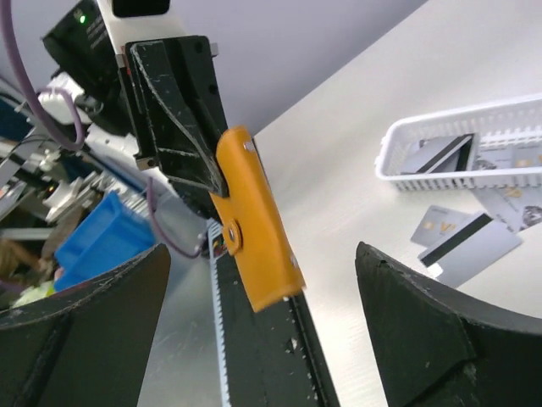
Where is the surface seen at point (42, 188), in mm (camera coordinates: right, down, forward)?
(-886, -69, 1275)

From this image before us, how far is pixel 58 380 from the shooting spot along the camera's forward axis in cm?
6.9

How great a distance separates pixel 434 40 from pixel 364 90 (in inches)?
5.56

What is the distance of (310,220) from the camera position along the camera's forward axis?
51.2 cm

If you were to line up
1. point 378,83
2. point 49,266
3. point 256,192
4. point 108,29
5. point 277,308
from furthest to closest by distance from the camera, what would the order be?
point 49,266 > point 378,83 > point 277,308 > point 108,29 > point 256,192

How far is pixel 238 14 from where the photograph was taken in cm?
67.2

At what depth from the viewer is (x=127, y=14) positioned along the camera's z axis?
23.4 cm

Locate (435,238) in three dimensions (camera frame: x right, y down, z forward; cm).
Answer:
(18.7, 3.7, 37.5)

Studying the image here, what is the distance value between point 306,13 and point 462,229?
56.1cm

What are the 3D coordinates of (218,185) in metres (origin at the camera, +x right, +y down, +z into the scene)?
(-0.035, -0.014, 0.219)

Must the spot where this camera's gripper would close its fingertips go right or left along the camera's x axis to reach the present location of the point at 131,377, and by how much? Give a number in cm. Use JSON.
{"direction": "left", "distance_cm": 4.2}

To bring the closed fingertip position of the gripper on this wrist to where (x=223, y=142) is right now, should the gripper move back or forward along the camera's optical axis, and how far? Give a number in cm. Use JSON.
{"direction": "forward", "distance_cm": 5.7}

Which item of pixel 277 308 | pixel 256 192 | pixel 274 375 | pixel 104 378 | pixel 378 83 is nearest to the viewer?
pixel 104 378

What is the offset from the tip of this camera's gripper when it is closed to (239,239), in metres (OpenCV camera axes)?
(-0.016, 0.000, 0.058)

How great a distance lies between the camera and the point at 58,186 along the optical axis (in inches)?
50.66

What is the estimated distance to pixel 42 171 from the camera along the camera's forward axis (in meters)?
1.259

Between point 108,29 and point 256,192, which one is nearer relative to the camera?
point 256,192

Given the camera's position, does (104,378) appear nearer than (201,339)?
Yes

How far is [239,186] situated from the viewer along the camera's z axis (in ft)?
0.656

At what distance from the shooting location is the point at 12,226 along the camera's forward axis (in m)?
2.534

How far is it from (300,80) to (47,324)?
79.3cm

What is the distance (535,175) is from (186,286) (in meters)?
0.526

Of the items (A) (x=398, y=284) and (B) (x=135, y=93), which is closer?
(A) (x=398, y=284)

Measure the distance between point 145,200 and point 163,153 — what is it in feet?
2.299

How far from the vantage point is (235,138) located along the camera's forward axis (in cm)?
20.0

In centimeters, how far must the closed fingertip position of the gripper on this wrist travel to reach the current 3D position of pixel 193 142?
11.3

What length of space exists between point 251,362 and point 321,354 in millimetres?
99
